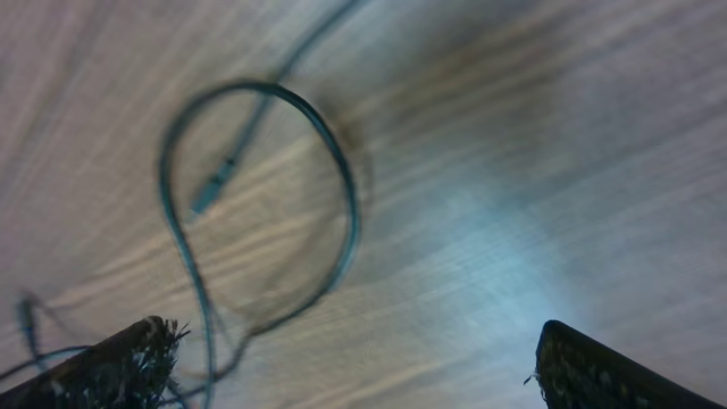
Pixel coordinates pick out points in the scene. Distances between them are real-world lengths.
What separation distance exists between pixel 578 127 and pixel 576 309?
4.03 inches

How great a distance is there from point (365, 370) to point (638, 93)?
8.74 inches

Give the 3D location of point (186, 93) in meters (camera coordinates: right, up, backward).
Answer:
(-0.087, 0.055, -0.184)

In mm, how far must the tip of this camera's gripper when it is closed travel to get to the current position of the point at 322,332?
161

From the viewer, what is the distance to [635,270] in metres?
0.181

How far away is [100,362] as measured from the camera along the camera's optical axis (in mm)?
69

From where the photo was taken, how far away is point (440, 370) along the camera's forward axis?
241 millimetres

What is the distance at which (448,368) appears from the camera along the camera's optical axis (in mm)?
239

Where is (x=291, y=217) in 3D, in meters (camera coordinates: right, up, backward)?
(-0.039, -0.008, -0.207)

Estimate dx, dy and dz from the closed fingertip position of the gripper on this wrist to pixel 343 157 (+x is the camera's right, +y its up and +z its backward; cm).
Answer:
(-0.8, 5.7, -8.9)

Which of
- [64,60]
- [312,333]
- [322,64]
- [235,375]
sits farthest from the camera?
[235,375]

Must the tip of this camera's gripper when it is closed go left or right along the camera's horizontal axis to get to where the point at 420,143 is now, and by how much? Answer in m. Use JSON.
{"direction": "right", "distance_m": 0.028}

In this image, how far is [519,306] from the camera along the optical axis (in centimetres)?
20.4

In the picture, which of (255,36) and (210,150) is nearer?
(255,36)

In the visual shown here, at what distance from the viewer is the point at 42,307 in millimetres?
297

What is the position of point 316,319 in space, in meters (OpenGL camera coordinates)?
(-0.029, -0.076, -0.241)

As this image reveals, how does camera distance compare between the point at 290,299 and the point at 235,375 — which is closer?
the point at 290,299

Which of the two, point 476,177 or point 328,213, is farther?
point 328,213

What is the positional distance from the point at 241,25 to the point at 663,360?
280 millimetres

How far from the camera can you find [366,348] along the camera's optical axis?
24.4 centimetres

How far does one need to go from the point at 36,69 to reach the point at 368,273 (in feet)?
0.690

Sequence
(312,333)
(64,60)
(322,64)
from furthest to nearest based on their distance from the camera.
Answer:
(312,333)
(64,60)
(322,64)

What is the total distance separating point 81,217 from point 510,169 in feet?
0.866

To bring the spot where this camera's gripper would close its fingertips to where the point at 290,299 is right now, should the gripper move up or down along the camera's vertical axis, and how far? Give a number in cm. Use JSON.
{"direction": "down", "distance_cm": 2.7}

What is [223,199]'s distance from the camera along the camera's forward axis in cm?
21.0

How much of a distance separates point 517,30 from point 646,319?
0.165 m

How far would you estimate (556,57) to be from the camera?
5.73 inches
